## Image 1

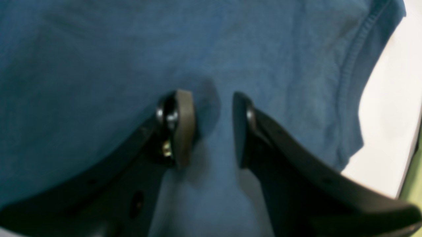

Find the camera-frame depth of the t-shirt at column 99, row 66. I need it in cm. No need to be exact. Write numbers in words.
ten centimetres
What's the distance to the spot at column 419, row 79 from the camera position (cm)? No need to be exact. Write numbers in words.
twenty centimetres
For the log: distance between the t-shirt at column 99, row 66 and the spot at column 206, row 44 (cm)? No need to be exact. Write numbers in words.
seven centimetres
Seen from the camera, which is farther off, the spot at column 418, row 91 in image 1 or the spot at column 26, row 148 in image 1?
the spot at column 418, row 91 in image 1
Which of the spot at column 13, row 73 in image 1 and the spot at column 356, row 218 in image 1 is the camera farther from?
the spot at column 13, row 73 in image 1
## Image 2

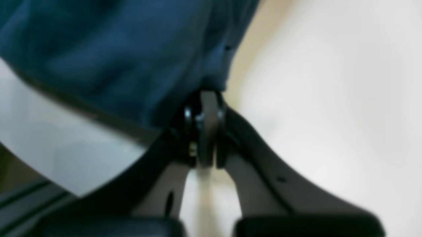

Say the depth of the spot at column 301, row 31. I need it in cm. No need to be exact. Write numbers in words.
eleven centimetres
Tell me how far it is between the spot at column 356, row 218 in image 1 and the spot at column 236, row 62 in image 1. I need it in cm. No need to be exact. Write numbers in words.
ten centimetres
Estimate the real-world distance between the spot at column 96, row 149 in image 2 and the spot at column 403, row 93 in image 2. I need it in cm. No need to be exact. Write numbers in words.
twenty centimetres
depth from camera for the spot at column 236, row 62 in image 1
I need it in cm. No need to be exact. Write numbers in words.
twelve centimetres
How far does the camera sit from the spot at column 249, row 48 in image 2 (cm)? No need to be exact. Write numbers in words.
eleven centimetres
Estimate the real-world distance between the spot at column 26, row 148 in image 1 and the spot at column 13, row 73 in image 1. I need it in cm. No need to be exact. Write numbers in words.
four centimetres
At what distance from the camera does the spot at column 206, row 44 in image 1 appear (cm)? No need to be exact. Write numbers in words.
twelve centimetres
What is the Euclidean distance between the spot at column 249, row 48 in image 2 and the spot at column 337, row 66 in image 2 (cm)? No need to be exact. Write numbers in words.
five centimetres
